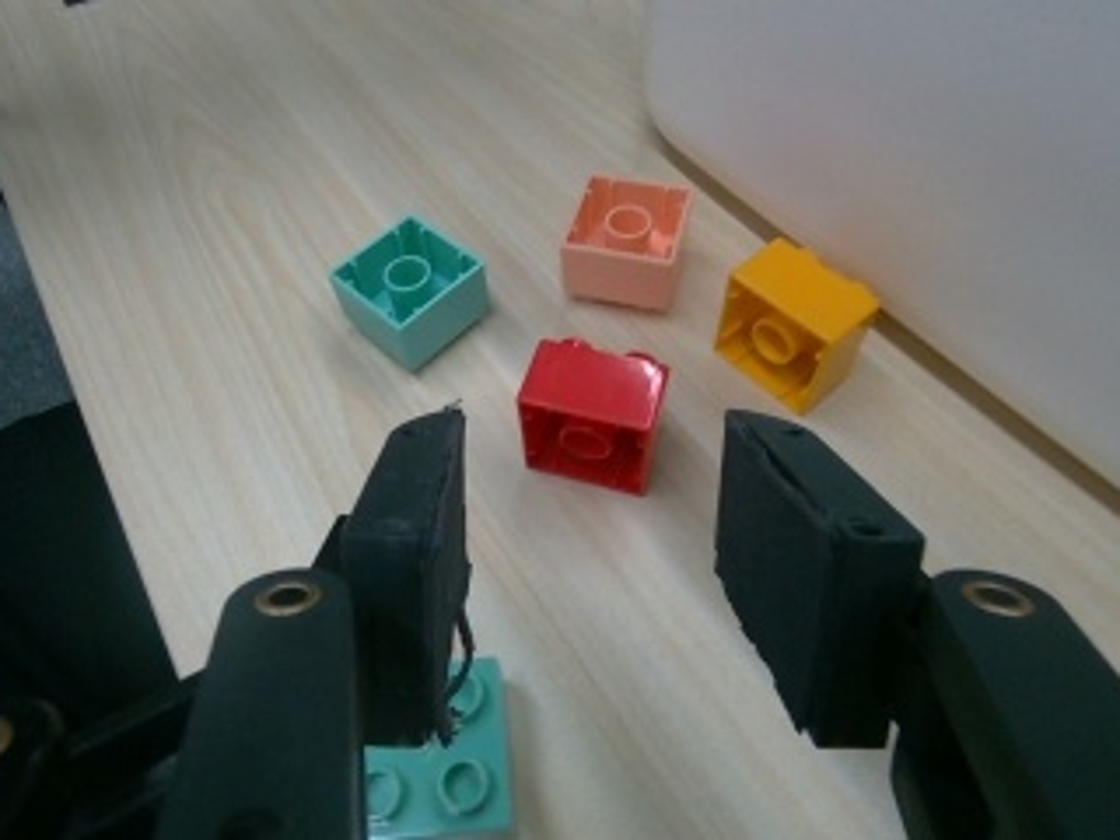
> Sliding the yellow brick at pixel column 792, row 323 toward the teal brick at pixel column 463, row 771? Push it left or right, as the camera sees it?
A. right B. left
B. left
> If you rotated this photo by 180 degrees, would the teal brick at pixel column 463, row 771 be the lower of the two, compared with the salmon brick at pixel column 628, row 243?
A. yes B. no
B. no
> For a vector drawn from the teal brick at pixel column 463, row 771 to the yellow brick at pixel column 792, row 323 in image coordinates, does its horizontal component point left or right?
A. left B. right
B. right
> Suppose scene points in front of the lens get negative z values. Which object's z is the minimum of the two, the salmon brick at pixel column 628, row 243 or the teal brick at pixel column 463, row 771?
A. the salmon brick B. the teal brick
A. the salmon brick
